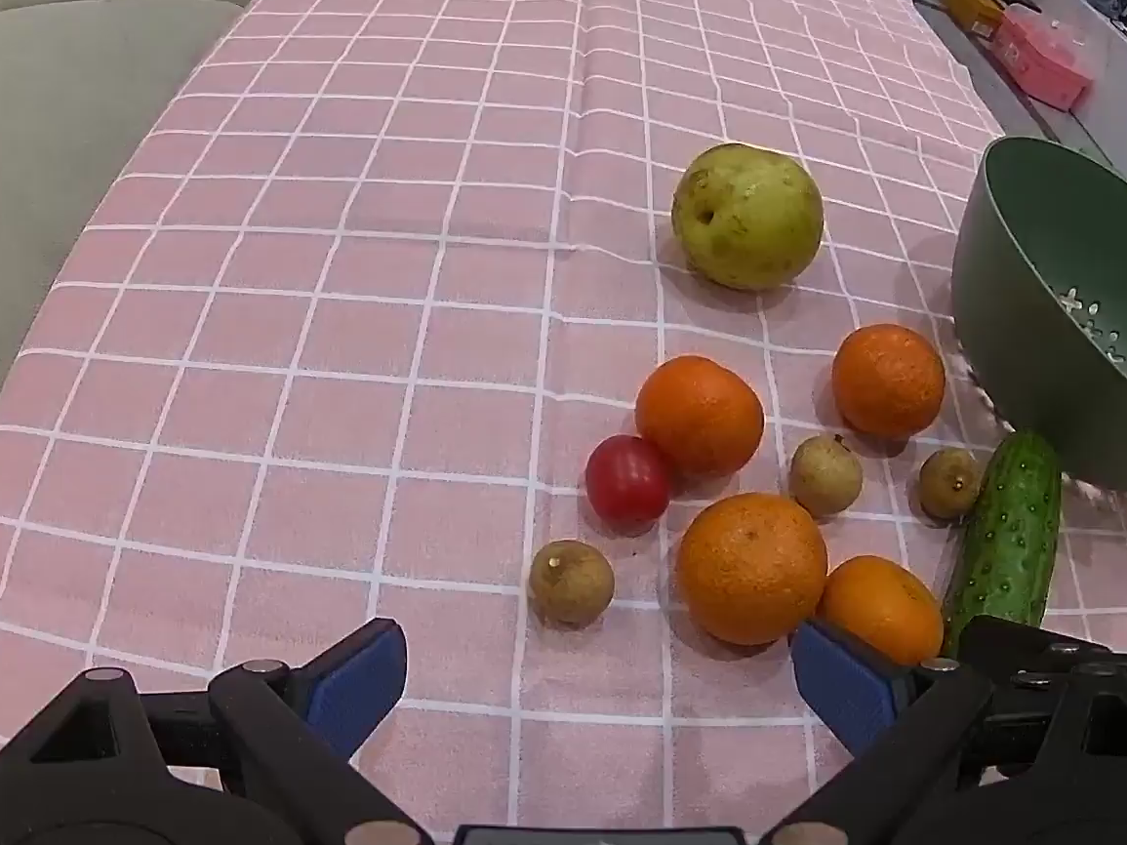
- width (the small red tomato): 3 cm
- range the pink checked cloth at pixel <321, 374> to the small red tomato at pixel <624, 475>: 12 cm
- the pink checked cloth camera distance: 26 cm
